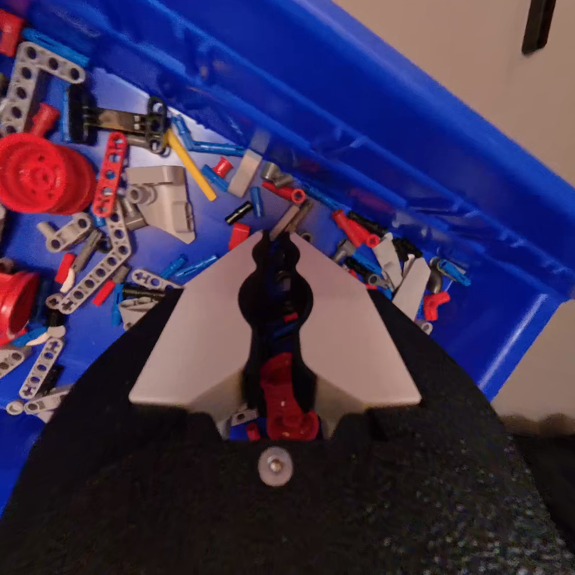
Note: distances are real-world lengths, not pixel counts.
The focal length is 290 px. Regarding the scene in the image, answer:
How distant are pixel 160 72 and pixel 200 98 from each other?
1.4 centimetres

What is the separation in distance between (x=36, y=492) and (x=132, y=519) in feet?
0.067

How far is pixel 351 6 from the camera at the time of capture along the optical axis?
132 millimetres

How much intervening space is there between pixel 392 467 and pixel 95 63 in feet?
0.565

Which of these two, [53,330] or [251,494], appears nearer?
[251,494]

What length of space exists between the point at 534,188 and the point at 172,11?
9.4cm

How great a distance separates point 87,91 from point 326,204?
12.1 centimetres

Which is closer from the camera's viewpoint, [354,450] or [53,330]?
[354,450]

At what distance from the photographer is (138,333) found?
8.0 cm

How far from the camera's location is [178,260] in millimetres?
147

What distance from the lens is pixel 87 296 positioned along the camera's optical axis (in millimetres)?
142

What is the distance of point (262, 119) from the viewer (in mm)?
95

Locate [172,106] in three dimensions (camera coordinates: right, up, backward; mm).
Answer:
(-53, 83, -125)

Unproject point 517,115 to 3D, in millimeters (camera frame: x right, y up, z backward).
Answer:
(133, 101, -168)

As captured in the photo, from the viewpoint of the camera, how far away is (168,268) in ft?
0.484

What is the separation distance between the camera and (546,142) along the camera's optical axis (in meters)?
0.178

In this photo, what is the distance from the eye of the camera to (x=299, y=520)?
4.7 cm

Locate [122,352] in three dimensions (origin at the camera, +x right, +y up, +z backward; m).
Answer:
(-0.043, -0.016, -0.075)

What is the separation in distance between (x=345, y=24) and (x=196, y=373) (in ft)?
0.255

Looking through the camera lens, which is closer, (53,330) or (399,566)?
(399,566)

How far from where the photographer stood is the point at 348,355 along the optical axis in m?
0.077
